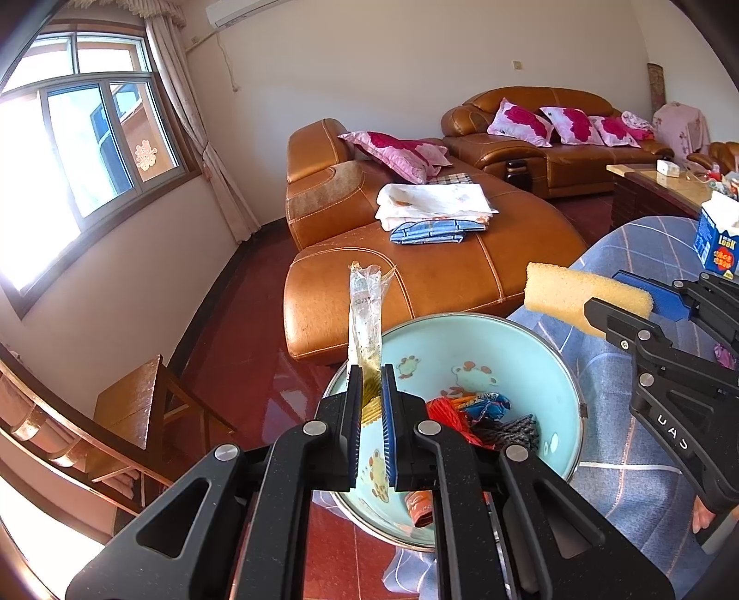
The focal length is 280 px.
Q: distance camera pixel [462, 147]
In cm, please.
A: Measured from the camera, pixel [462, 147] is 172.1 cm away.
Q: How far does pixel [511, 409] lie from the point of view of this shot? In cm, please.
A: The z-distance from the camera to pixel [511, 409] is 28.2 cm.
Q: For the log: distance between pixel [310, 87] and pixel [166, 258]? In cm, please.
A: Going straight from pixel [310, 87] to pixel [166, 258] covers 174.5 cm.
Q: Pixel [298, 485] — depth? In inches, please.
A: The depth of pixel [298, 485] is 2.1 in.
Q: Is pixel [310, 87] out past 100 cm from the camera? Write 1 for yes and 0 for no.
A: 1
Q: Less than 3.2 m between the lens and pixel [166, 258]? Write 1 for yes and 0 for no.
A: 1
